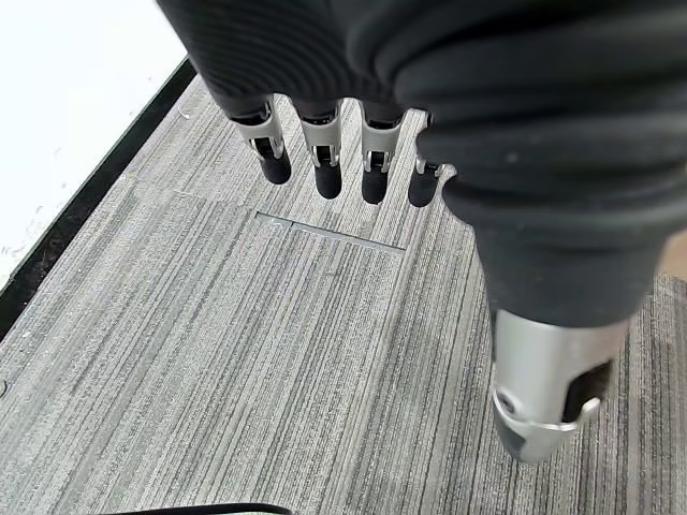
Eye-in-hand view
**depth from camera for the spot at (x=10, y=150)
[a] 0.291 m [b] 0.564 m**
b

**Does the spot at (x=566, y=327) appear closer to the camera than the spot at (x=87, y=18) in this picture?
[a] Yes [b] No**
a

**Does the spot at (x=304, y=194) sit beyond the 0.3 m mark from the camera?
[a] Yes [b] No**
a

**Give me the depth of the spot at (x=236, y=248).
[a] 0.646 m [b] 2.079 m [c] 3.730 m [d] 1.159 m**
a

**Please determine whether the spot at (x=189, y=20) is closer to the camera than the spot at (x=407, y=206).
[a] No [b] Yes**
b

